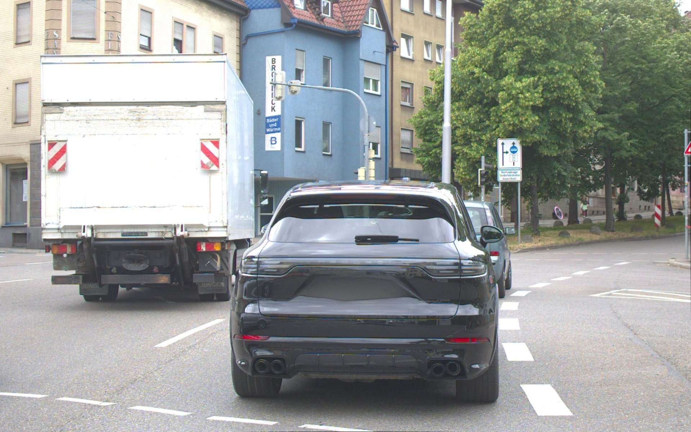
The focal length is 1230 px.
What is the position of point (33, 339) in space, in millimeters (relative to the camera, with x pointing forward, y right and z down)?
(13288, -3335, 1371)

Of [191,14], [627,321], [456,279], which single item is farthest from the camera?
[191,14]

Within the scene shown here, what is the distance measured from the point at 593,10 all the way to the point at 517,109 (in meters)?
5.31

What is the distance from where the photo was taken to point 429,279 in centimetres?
815

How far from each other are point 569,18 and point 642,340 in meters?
33.2

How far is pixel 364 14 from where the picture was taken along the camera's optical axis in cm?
6327

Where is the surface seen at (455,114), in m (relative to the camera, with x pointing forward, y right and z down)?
(49.15, 4.46, -3.86)

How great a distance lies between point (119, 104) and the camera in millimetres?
16549

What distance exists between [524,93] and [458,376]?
37.7 m

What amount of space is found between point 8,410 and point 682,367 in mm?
6086

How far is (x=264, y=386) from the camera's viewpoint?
8.37 meters

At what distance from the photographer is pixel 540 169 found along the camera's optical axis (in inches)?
1873

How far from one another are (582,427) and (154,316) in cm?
897

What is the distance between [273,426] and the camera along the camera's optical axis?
328 inches

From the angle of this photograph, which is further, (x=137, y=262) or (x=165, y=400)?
(x=137, y=262)

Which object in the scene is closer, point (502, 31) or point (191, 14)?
point (502, 31)

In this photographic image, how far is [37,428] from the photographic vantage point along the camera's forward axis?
8.09m

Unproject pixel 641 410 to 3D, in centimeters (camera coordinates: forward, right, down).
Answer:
(899, 217, 144)

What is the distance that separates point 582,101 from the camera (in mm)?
45787

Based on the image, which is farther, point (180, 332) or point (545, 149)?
point (545, 149)

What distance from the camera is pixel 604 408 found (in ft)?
29.7

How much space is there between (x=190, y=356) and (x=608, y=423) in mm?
4808

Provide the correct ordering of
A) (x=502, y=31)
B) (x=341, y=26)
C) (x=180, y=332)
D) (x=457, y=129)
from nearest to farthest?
(x=180, y=332) < (x=457, y=129) < (x=502, y=31) < (x=341, y=26)
